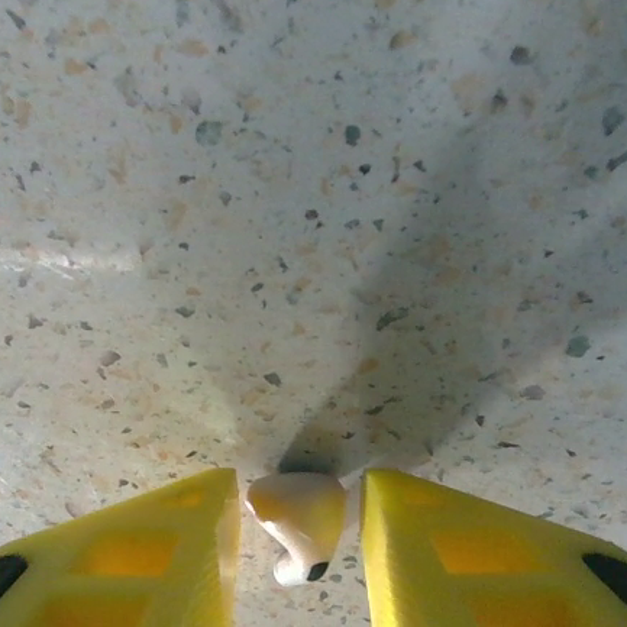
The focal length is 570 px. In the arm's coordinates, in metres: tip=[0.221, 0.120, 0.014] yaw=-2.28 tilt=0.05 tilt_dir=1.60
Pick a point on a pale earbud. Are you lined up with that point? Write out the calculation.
Pale earbud: pixel (299, 507)
Spot straight below the gripper: (298, 495)
Error right in the picture: about 0.000 m
Error up in the picture: about 0.001 m
Picture right, in the arm's axes = (cos(yaw), sin(yaw)) = (cos(-2.28), sin(-2.28)) = (-0.651, -0.759)
Picture up, in the arm's axes = (-sin(yaw), cos(yaw)) = (0.759, -0.651)
Move = error right * picture right + error up * picture up = 0.000 * (-0.651, -0.759) + 0.001 * (0.759, -0.651) = (0.001, -0.001) m
Goal = tip + move = (0.221, 0.120) + (0.001, -0.001) = (0.222, 0.119) m
Distance to move = sqrt(0.001^2 + (-0.001)^2) = 0.001 m
Lined up (within 0.02 m)? 0.001 < 0.02, so yes
